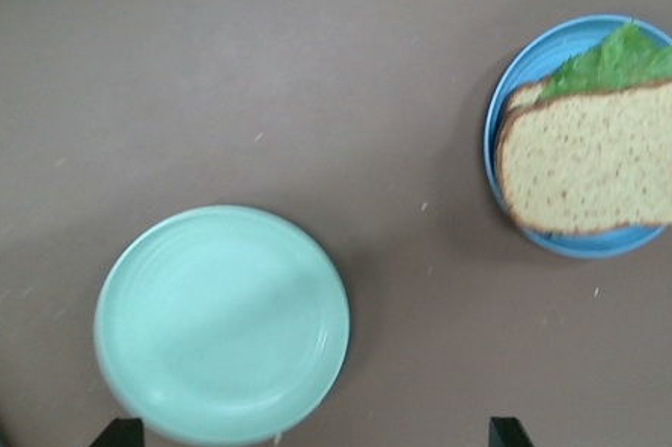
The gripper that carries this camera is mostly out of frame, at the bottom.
Using the gripper's own axes, the move from the fingertips to the blue plate at <570, 38> is 0.187 m right, 0.176 m up and 0.335 m forward.
